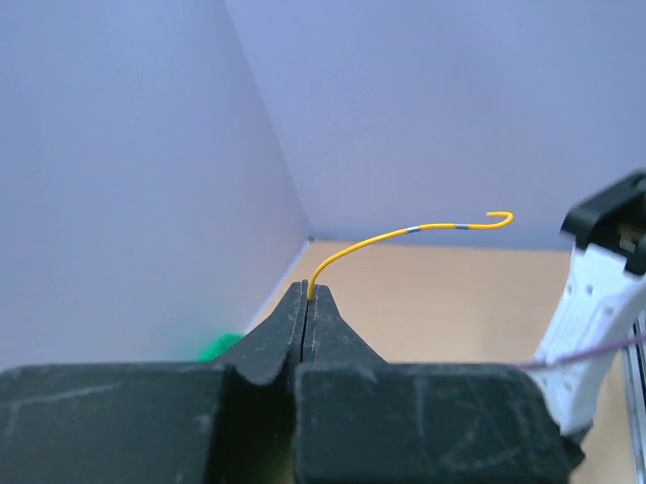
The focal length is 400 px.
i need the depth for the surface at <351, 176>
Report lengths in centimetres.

Close to 95 cm.

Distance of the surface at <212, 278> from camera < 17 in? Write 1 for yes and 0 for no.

0

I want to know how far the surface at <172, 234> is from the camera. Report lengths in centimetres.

The depth is 72 cm.

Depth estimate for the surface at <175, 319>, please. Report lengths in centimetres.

Around 74 cm.

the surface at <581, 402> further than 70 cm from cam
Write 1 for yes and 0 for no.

0

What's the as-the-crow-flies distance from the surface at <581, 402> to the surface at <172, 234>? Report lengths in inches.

It's about 26 in.

